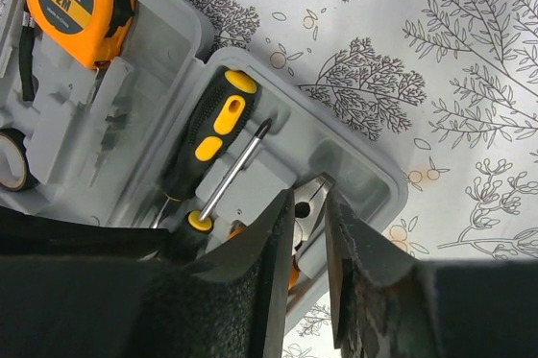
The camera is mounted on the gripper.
Reading the camera's view from left to right, is the gripper reached before the tape measure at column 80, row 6? no
Relative to the gripper in the camera image, which side does the tape measure leave unoccupied, right or left? right
